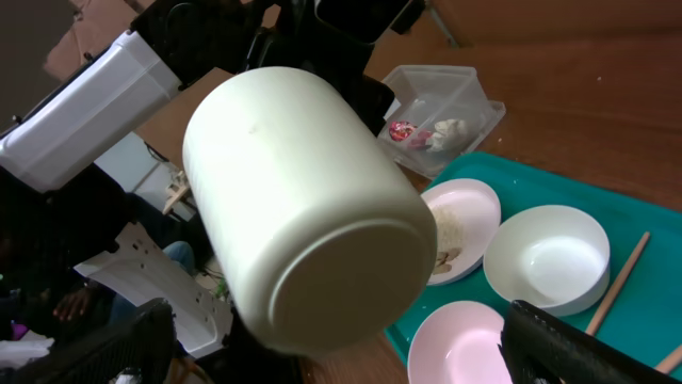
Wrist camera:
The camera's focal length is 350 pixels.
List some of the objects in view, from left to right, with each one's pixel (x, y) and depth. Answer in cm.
- clear plastic container: [451, 112]; 58.7 cm
- pink plate: [458, 342]; 38.4 cm
- white bowl: [476, 207]; 50.9 cm
- white bowl: [554, 259]; 38.0 cm
- wooden stick: [611, 296]; 32.4 cm
- green tray: [644, 323]; 29.7 cm

